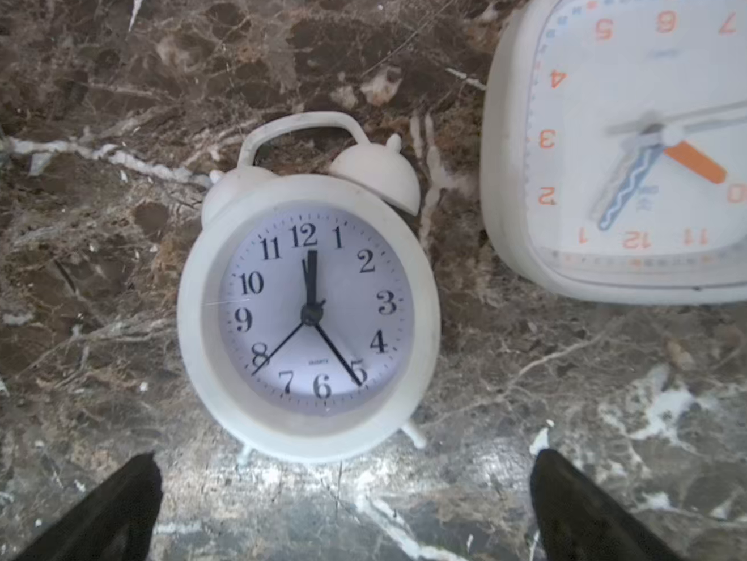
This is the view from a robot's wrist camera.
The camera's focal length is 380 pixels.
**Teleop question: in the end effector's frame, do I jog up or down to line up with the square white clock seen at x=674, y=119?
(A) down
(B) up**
(B)

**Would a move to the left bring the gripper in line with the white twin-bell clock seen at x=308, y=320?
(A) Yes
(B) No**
(A)

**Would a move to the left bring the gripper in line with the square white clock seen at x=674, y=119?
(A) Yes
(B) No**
(B)

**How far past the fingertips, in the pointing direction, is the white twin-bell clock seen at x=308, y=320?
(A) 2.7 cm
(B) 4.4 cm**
(B)

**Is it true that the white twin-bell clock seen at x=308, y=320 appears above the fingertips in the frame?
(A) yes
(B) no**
(A)

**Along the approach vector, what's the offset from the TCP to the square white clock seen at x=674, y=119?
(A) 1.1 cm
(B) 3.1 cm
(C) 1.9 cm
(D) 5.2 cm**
(D)

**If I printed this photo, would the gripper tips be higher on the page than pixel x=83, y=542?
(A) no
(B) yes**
(B)

